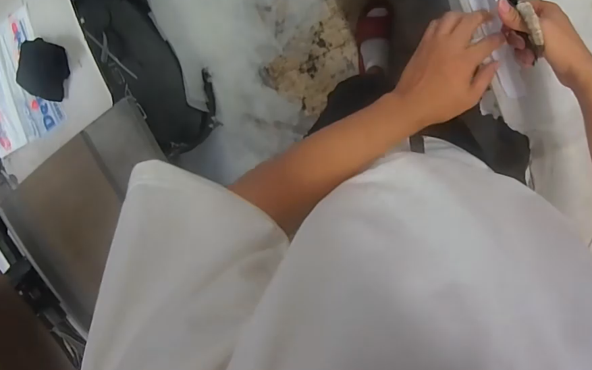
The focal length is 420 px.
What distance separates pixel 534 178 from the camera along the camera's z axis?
1.764 ft

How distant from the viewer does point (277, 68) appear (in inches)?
52.90

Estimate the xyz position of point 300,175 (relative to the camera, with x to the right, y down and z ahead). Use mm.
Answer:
(4, -9, 406)

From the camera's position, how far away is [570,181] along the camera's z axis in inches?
20.44

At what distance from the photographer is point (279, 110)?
4.577ft

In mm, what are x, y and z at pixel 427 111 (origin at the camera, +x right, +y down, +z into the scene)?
(142, -80, 435)

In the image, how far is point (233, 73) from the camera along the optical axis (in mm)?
1364

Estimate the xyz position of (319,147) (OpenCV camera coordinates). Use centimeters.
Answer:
(2.4, -3.8, 42.5)

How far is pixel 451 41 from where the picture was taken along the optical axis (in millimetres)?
406

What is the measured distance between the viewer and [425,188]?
0.368 m

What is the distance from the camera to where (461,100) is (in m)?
0.424

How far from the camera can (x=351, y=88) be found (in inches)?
40.16
